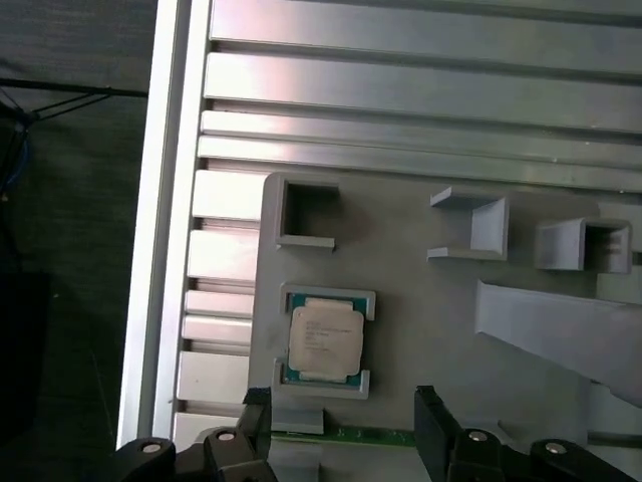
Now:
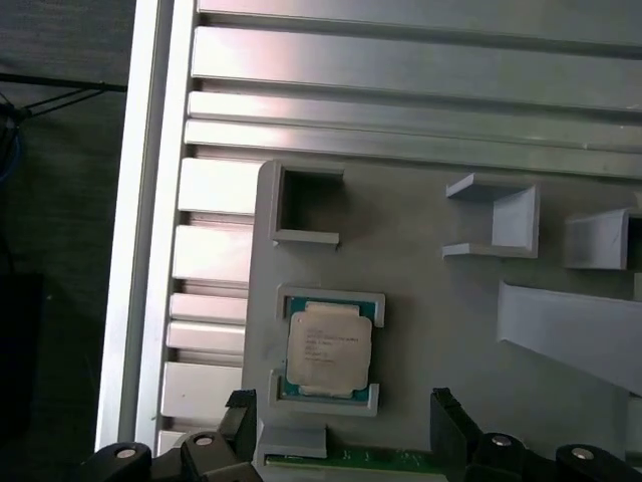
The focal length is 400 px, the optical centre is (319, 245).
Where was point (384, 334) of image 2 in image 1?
[375, 327]
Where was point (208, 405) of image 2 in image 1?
[219, 389]
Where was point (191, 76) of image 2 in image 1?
[203, 97]
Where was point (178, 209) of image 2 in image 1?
[192, 215]
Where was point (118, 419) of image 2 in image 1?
[139, 404]
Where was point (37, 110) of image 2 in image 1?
[45, 114]
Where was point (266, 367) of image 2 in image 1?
[270, 355]
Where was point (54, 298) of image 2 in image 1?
[61, 297]
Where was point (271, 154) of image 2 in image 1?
[276, 166]
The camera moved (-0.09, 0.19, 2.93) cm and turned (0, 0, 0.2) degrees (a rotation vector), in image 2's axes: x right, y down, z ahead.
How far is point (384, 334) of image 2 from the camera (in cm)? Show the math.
In image 1: (375, 327)
Lens distortion: small
With the camera's turn undone = (375, 327) rotated by (0, 0, -0.2) degrees = (375, 327)
Disparity in x = 375 - 384 = -9 px, too small to triangulate
Depth: about 22.3 cm
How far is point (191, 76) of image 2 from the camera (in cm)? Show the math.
In image 1: (203, 97)
Lens distortion: small
With the camera's turn undone = (203, 97) rotated by (0, 0, -0.2) degrees = (202, 97)
Disparity in y = 97 - 76 = 21 px
Pixels from centre = 97 - 245 = -148 px
Depth = (focal length * move down - pixels from centre * move ahead) / disparity = (400 * 0.19 - (-148) * 2.93) / 21 = (76 - (-433.64)) / 21 = 509.64 / 21 = 24.3 cm
